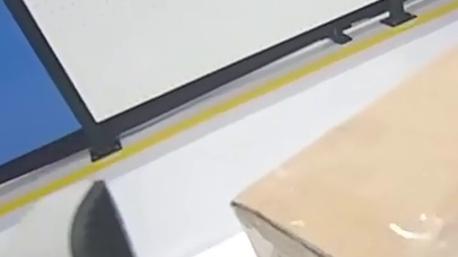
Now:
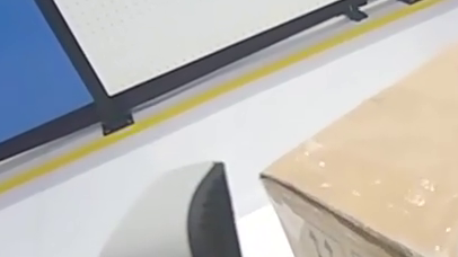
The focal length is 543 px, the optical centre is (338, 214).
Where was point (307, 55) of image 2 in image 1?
[293, 78]
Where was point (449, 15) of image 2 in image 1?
[430, 37]
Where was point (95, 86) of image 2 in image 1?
[82, 113]
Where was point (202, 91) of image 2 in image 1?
[189, 115]
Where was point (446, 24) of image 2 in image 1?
[425, 47]
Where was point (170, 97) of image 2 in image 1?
[158, 122]
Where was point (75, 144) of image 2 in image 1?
[63, 171]
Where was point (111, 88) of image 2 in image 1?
[98, 115]
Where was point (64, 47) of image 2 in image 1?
[52, 75]
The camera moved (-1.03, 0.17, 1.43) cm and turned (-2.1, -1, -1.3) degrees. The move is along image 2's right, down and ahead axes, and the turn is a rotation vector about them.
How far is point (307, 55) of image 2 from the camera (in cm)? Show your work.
In image 1: (293, 78)
Lens distortion: small
Corrected for the turn = (293, 78) rotated by (2.1, 1, 1.3) degrees = (305, 56)
Shift in x = 305 - 307 = -2 px, too small to triangulate
Estimated depth ≈ 231.5 cm
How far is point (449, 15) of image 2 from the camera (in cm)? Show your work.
In image 1: (430, 37)
Lens distortion: small
Corrected for the turn = (430, 37) rotated by (2.1, 1, 1.3) degrees = (445, 16)
Shift in x = 445 - 449 = -4 px, too small to triangulate
Estimated depth ≈ 224.9 cm
